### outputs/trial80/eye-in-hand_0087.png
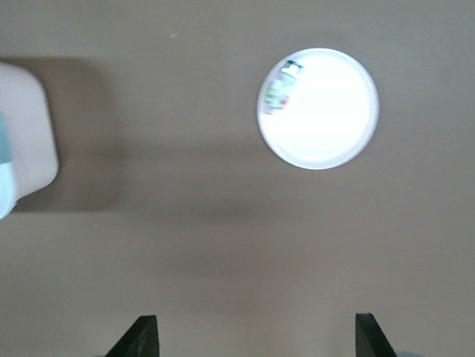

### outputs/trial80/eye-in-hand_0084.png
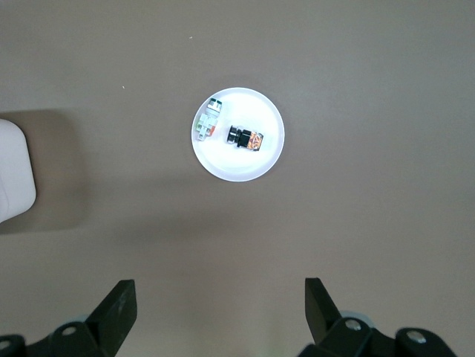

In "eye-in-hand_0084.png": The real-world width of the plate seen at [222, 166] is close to 18.6 centimeters.
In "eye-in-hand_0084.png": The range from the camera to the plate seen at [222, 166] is 59.1 centimeters.
